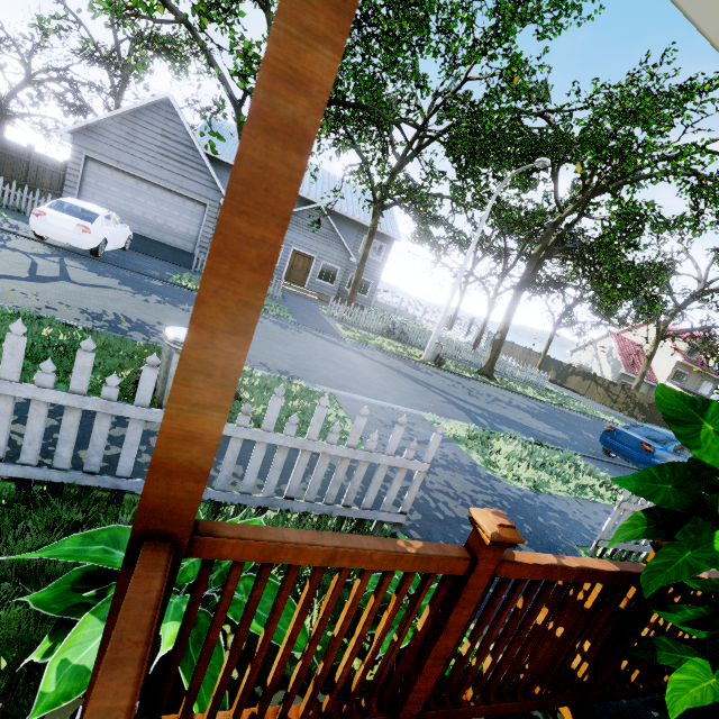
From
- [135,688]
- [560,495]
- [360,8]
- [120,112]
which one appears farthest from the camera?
[120,112]

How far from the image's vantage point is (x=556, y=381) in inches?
1468

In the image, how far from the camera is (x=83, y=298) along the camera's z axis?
742 cm

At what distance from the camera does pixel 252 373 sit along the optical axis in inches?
268

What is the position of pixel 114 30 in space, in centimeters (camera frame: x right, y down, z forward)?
(-1572, -2104, 2302)

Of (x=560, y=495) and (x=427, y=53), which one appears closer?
(x=560, y=495)

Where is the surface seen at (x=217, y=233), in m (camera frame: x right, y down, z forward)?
(-0.28, -0.25, 0.71)

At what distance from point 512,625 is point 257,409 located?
4.30m

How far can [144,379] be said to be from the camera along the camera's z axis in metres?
2.46

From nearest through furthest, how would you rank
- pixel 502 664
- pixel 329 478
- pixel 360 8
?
pixel 502 664, pixel 329 478, pixel 360 8

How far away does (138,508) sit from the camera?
0.83 m

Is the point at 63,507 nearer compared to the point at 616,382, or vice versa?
the point at 63,507

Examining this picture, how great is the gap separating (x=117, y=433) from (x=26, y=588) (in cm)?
189

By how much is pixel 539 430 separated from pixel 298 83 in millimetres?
12612

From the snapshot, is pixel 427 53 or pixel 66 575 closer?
pixel 66 575

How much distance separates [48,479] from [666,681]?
4.07 metres

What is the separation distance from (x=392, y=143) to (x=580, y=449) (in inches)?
672

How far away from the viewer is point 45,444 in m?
3.02

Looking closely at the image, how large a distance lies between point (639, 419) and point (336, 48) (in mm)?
37138

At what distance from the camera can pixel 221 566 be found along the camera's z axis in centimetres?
191

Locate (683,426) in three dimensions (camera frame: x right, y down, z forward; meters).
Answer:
(1.17, 0.24, 1.30)

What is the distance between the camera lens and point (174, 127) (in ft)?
52.4

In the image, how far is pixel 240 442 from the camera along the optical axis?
9.17 ft
